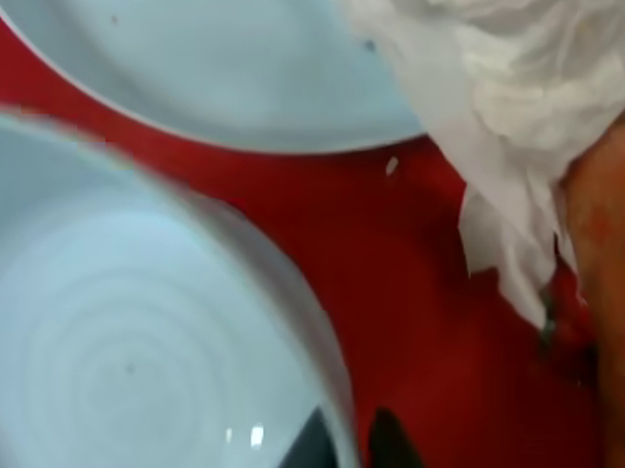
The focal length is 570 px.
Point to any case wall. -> Not in frame.
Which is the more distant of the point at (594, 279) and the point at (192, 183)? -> The point at (192, 183).
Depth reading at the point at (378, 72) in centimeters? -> 15.1 centimeters.
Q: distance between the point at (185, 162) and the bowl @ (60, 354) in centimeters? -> 6.2 centimeters.
